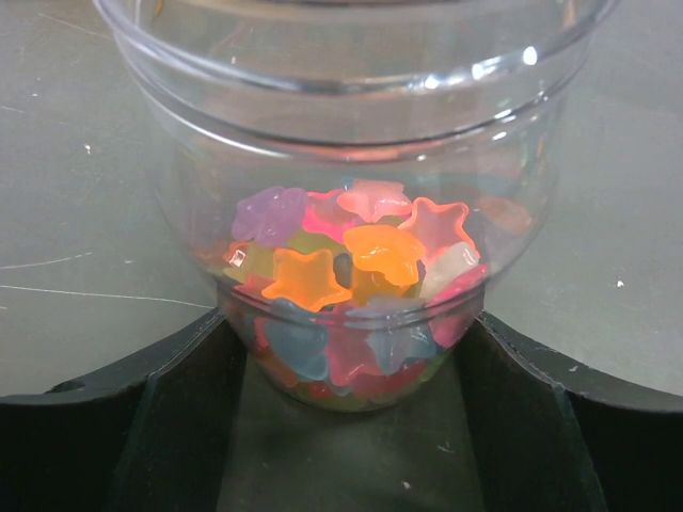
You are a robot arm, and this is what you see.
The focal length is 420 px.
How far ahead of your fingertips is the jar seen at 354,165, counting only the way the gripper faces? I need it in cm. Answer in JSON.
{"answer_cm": 7.3}
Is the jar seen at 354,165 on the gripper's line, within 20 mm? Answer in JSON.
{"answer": true}
